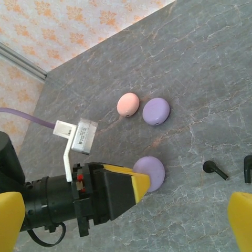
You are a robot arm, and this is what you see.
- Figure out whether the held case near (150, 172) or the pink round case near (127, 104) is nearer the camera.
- the held case
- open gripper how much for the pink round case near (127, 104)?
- 2.0 inches
